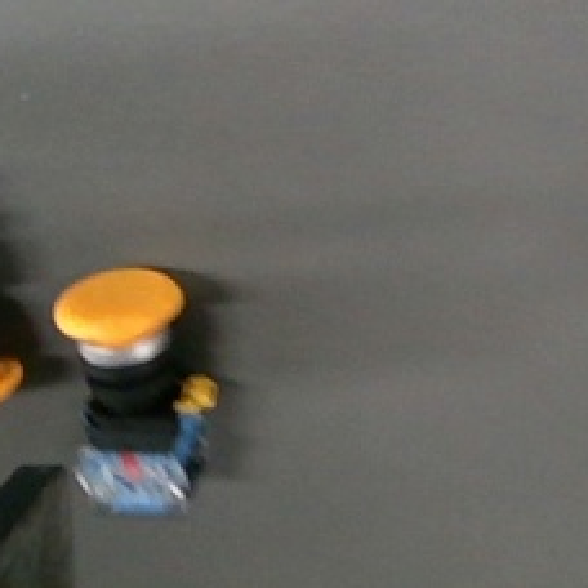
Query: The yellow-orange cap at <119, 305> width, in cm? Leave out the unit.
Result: 4.1
